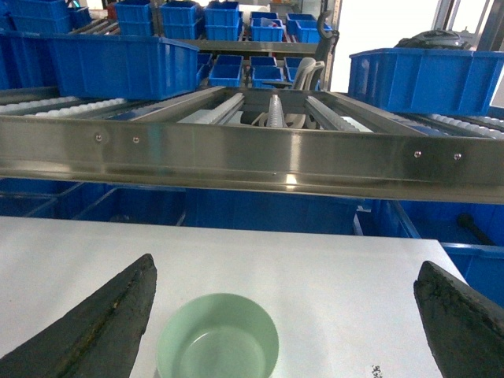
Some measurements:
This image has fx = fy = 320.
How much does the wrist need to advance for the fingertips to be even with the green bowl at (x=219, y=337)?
158mm.
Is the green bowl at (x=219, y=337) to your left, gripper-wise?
Yes.
